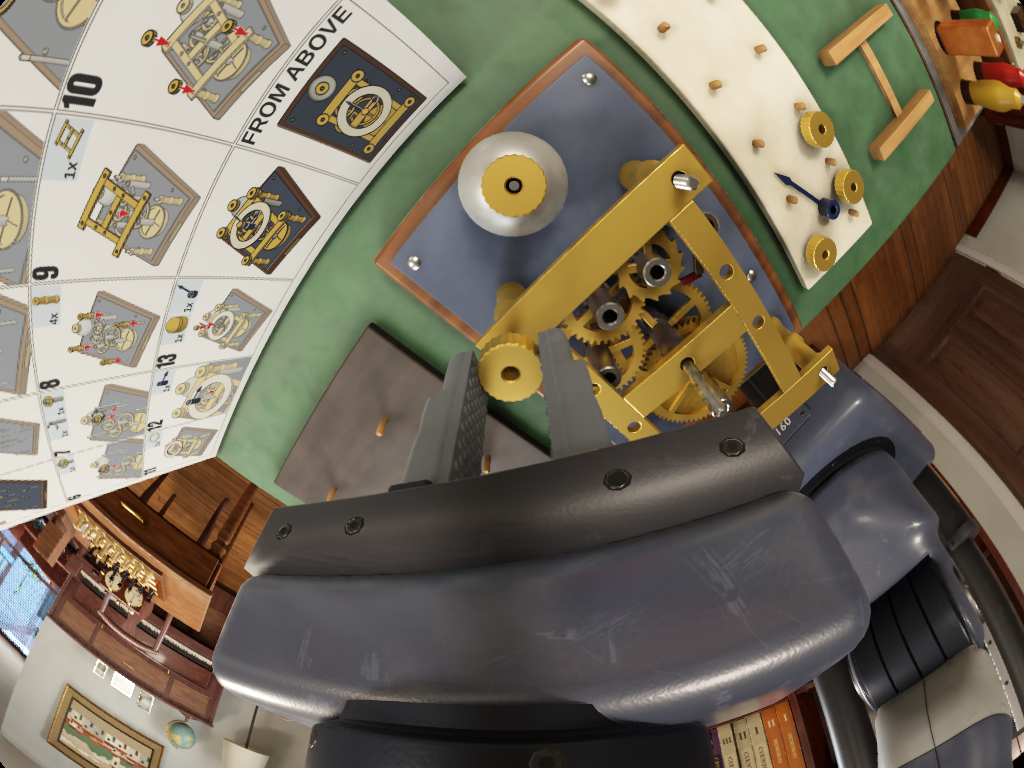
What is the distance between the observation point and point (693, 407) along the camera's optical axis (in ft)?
0.800

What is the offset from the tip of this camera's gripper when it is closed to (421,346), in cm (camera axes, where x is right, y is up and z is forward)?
(-6.4, 1.7, 10.9)

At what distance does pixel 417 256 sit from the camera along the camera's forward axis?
8.19 inches

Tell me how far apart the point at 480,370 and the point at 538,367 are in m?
0.022

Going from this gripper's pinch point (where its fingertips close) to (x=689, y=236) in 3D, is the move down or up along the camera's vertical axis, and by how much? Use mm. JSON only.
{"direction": "up", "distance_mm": 52}

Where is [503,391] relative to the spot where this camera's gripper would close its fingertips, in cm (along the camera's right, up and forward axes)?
(-0.3, -1.2, -0.7)

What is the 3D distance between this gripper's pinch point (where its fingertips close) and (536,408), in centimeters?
14.1

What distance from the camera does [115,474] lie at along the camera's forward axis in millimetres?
198

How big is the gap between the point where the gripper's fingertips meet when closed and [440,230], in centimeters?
9.7

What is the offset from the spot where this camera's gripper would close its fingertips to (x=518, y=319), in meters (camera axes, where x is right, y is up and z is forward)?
(0.003, 0.018, 0.005)

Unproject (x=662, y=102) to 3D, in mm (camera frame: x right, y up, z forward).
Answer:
(91, 170, 176)

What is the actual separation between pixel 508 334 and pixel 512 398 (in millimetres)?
25

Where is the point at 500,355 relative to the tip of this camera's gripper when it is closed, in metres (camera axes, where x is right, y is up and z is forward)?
(-0.004, 0.001, -0.015)

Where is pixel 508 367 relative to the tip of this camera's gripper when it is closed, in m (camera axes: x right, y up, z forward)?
(-0.001, -0.002, 0.000)

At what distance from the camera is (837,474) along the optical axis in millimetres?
242

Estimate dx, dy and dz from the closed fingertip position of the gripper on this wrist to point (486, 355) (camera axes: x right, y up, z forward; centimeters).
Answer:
(-0.9, 0.1, -1.5)

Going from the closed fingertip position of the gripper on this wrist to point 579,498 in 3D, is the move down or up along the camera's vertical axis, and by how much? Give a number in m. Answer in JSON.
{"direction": "down", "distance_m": 0.028}

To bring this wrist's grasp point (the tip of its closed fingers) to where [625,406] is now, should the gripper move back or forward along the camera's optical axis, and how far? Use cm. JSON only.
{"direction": "forward", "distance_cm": 2.9}

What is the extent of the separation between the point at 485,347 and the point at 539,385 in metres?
0.025

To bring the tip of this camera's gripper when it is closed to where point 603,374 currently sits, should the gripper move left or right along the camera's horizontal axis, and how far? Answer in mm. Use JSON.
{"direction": "right", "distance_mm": 44}
